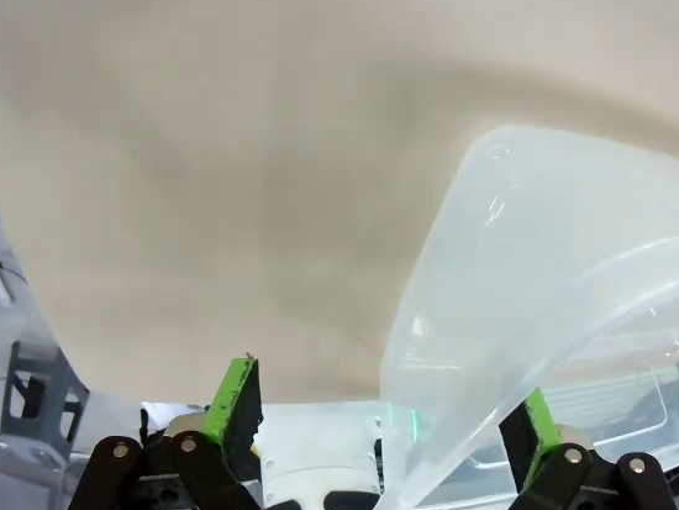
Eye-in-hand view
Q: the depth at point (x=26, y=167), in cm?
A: 15.0
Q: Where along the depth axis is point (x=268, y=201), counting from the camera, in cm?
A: 17.7
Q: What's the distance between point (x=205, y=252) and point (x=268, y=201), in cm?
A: 3.9
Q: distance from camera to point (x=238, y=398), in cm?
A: 11.8
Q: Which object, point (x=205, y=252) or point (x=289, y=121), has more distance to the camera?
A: point (x=205, y=252)
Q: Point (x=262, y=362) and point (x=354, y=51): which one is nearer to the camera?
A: point (x=354, y=51)
